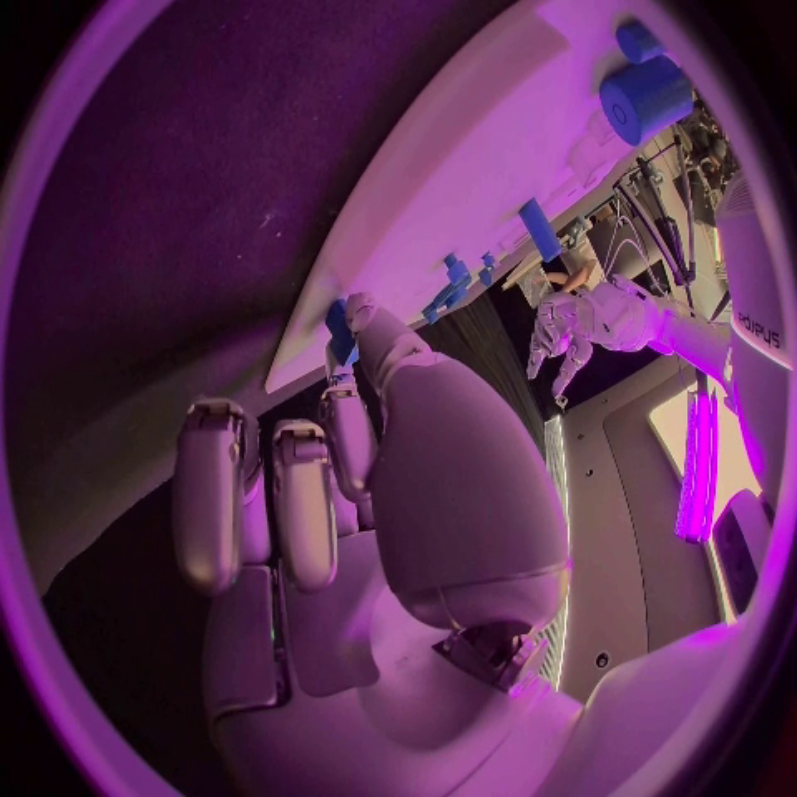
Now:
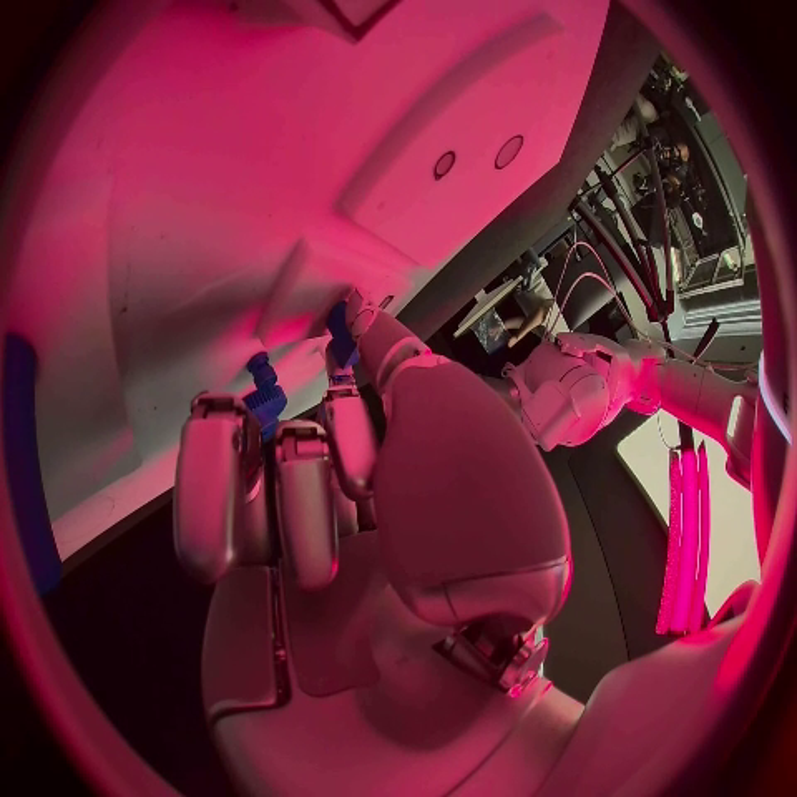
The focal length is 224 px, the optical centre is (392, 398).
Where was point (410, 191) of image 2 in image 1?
[557, 202]
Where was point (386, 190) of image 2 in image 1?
[554, 202]
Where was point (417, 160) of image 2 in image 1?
[564, 194]
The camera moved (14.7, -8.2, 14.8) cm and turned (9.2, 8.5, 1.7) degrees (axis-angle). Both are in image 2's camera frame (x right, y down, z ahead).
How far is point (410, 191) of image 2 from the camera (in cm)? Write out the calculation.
Match in image 1: (557, 202)
Lens distortion: too large to triangulate
Depth by eye: about 8.0 cm
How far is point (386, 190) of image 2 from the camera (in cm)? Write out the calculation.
Match in image 1: (554, 202)
Lens distortion: too large to triangulate
Depth by eye: about 7.2 cm
